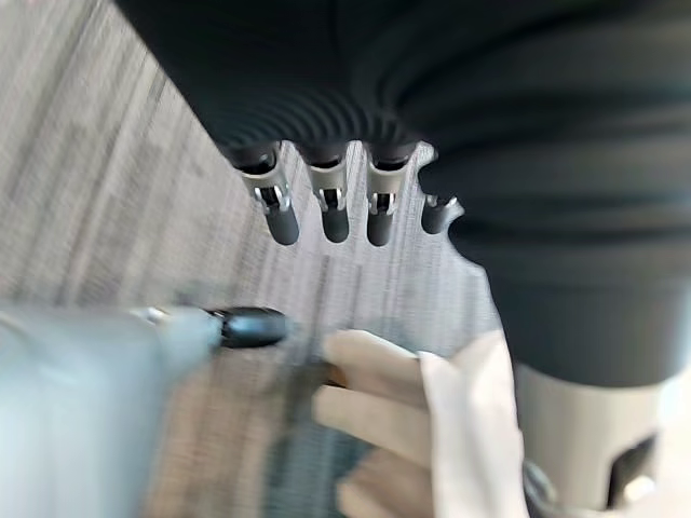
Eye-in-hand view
- the spot at pixel (419, 29) range from camera: 5.0 cm.
- farther from camera (the spot at pixel (564, 486) vs the spot at pixel (279, 376)): The spot at pixel (279, 376).
- the spot at pixel (279, 82) range from camera: 6.9 cm.
- camera depth of the spot at pixel (333, 433): 57.3 cm.
